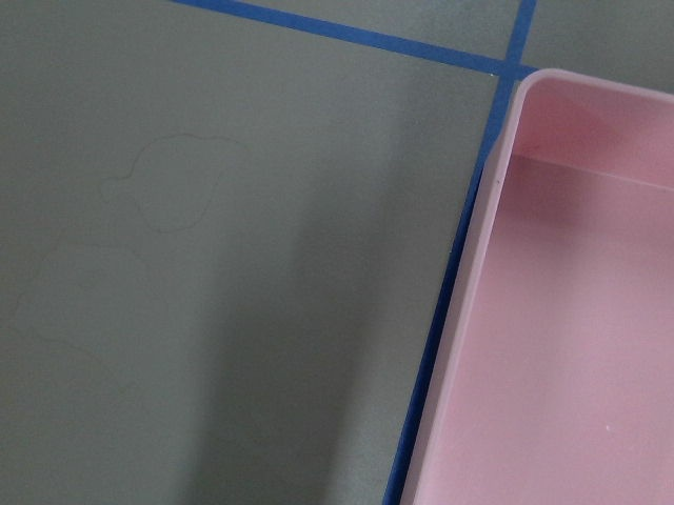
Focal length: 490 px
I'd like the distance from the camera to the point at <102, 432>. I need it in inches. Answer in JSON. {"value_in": 13.1}
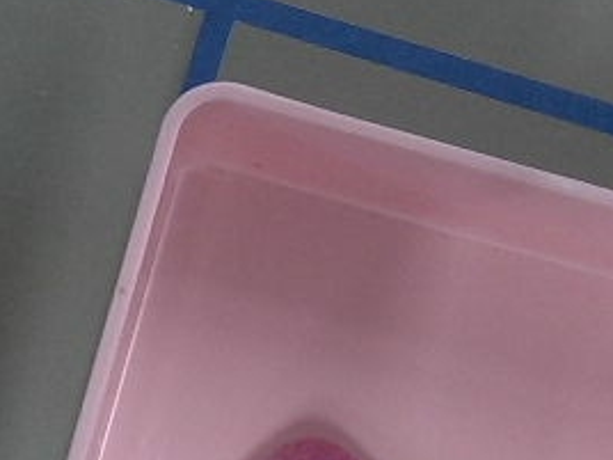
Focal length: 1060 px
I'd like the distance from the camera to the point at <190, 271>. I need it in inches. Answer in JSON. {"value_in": 13.7}
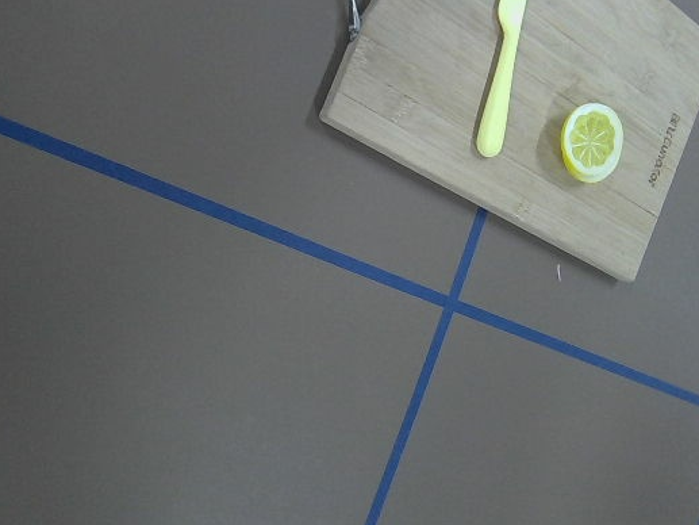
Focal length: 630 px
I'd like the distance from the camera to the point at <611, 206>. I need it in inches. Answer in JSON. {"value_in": 21.8}
